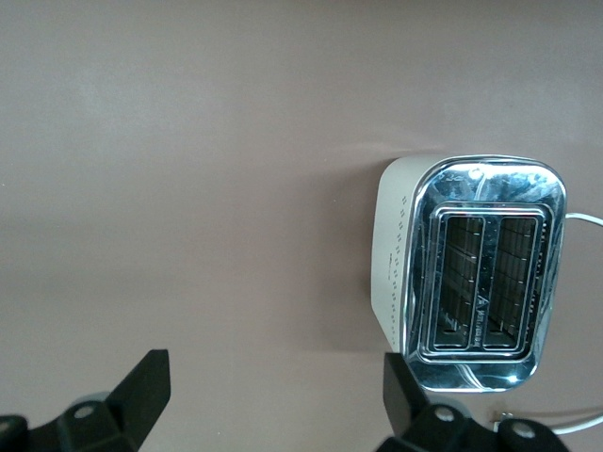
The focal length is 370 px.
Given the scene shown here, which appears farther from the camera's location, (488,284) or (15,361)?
(15,361)

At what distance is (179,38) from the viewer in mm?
474

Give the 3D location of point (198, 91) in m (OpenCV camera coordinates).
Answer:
(-0.142, -0.182, 0.486)

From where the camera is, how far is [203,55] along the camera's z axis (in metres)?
0.478

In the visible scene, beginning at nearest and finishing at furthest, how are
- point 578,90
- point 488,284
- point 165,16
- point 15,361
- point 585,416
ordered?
point 488,284 → point 165,16 → point 578,90 → point 15,361 → point 585,416

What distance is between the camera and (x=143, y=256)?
527 mm

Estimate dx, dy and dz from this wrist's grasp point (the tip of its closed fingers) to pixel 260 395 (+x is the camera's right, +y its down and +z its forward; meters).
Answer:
(-0.058, 0.208, 0.414)

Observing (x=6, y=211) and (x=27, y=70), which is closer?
(x=27, y=70)

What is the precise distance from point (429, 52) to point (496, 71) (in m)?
0.096

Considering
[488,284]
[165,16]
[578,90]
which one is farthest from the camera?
[578,90]

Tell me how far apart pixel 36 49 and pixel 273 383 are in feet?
1.890

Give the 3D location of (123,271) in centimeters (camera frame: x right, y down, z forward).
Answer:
(-26.4, 6.5, 53.1)

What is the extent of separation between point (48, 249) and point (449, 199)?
1.772ft

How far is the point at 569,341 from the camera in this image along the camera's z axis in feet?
1.881

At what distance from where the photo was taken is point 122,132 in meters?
0.494

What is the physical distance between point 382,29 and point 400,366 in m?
0.471

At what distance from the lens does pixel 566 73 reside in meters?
0.494

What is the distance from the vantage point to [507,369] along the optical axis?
376 millimetres

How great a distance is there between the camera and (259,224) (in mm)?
523

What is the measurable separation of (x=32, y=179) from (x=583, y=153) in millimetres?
779

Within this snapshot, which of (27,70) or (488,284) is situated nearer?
(488,284)

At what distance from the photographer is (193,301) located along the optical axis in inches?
21.37

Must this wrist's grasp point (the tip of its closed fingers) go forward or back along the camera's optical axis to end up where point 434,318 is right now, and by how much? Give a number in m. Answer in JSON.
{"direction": "forward", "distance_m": 0.197}

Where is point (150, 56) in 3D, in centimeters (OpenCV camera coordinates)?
(-20.3, -22.6, 47.7)

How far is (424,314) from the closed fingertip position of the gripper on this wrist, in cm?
23.8

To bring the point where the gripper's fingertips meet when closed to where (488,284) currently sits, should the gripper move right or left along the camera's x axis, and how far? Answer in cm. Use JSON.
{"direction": "right", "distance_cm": 19.3}

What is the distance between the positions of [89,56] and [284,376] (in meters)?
0.532
